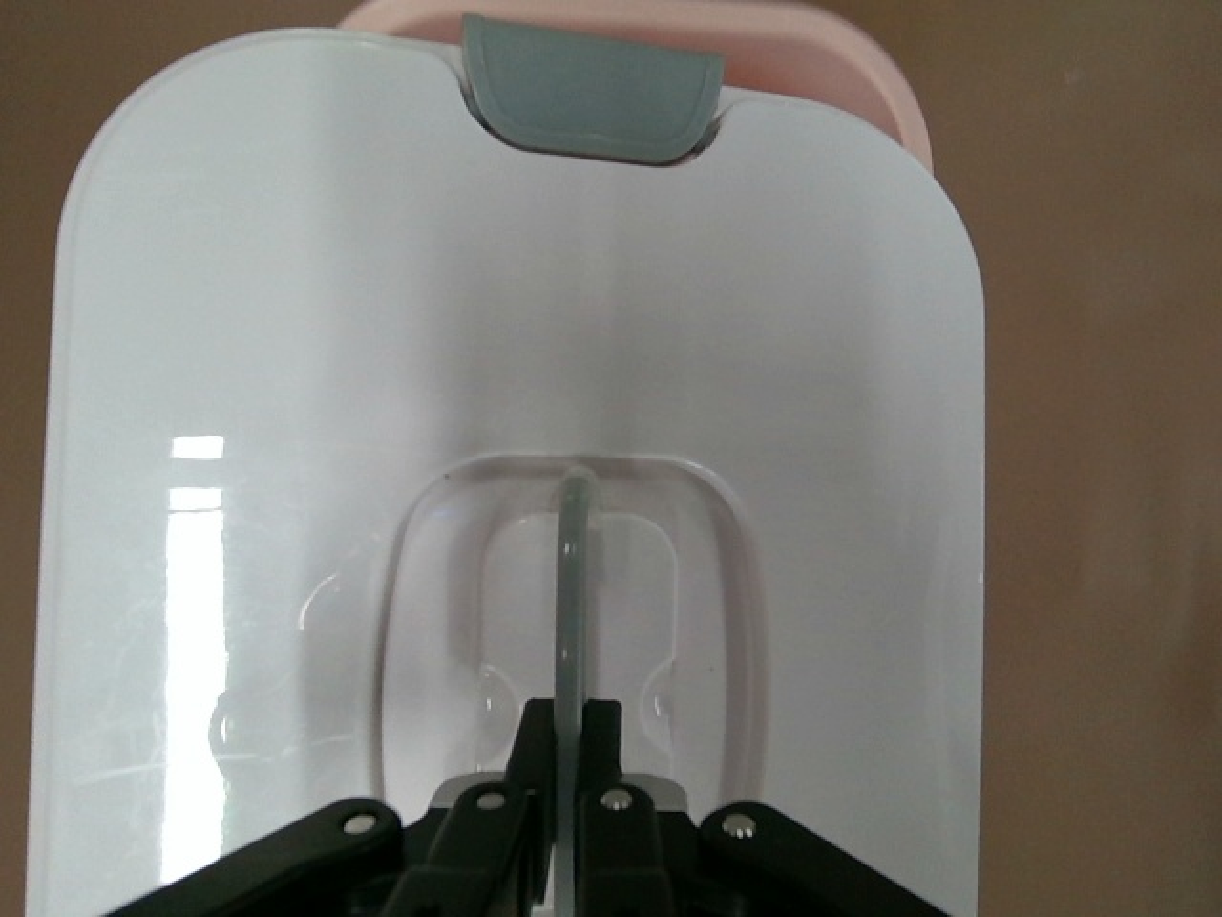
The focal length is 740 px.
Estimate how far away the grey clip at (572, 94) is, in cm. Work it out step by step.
Physical size ≈ 6.8 cm
Edge pixels: (469, 77), (712, 117)
Size in pixels = √((712 - 469)² + (117 - 77)²) = 246 px
Depth = focal length × physical size / size in pixels = 740 × 6.8 / 246 = 20.5 cm
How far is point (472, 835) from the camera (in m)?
0.108
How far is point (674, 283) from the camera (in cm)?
21.5
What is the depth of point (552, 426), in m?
0.212
